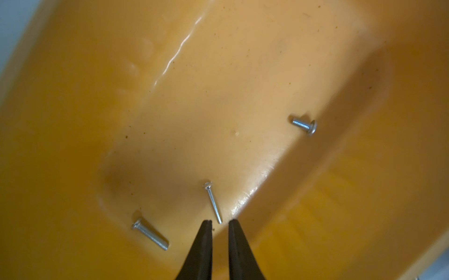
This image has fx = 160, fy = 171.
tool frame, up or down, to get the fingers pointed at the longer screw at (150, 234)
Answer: down
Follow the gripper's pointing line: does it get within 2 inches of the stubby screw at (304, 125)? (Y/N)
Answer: N
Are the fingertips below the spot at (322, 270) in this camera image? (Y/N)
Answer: N
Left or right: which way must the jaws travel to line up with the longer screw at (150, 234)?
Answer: left
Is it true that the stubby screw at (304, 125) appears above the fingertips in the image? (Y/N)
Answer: Y
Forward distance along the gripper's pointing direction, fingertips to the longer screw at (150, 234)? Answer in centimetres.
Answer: roughly 1.7 centimetres
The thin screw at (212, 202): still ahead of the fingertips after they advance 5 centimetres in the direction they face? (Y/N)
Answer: N
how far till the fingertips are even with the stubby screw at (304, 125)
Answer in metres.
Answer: roughly 0.046 metres
